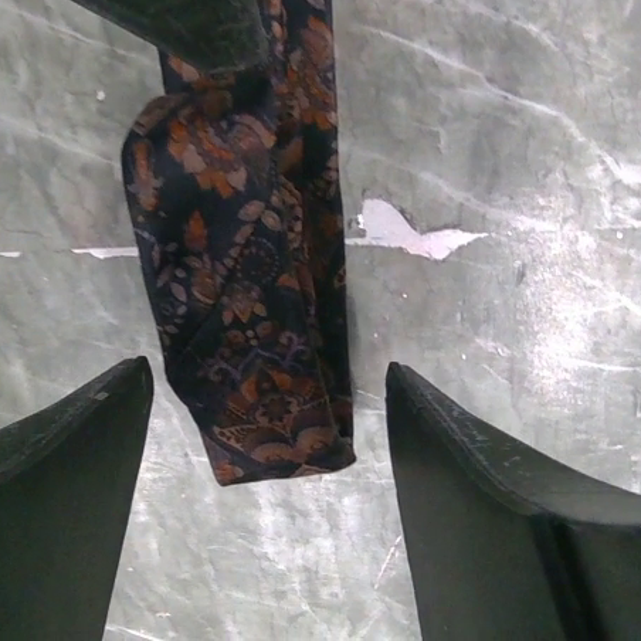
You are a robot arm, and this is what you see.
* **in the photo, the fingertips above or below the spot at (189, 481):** above
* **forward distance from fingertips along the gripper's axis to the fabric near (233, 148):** 3.8 centimetres
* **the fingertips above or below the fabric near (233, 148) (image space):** below
